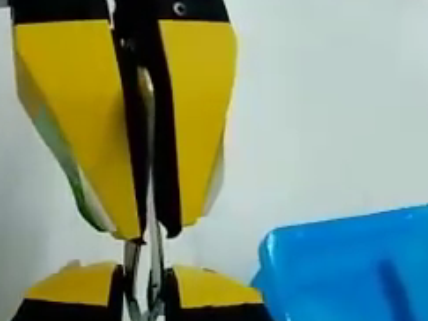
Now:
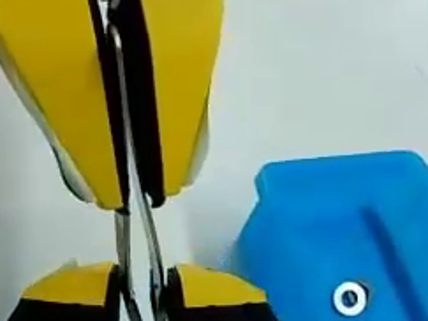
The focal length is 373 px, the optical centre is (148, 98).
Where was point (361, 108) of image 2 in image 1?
[387, 143]
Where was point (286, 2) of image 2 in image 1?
[311, 23]
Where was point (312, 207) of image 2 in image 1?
[323, 267]
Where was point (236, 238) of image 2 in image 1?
hidden
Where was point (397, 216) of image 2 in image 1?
[415, 272]
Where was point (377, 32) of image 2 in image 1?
[406, 54]
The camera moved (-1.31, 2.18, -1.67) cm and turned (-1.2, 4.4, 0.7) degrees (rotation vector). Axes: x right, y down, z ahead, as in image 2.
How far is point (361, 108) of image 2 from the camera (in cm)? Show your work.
In image 1: (387, 143)
Lens distortion: too large to triangulate
Depth by eye ~ 30.7 cm
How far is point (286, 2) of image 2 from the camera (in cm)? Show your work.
In image 1: (311, 23)
Lens distortion: too large to triangulate
Depth by eye ~ 48.1 cm
